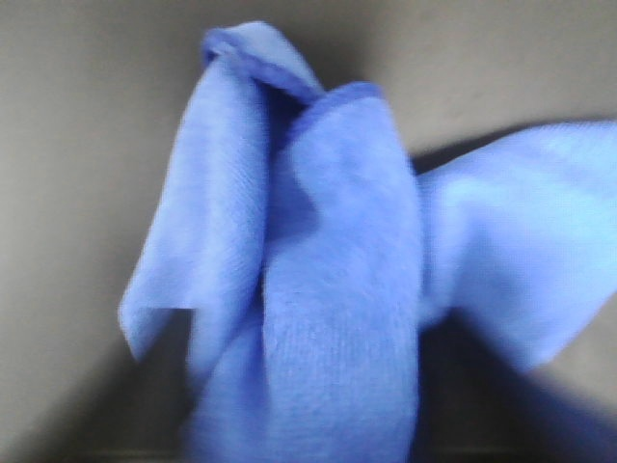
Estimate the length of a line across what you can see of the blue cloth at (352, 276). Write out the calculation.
True size ≈ 12.6 cm
Endpoints: (153, 220), (572, 338)
Size in the image = sqrt((572 - 153)^2 + (338 - 220)^2) = 435 px
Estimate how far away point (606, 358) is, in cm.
14.5
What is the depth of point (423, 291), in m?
0.121
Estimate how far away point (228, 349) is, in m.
0.116
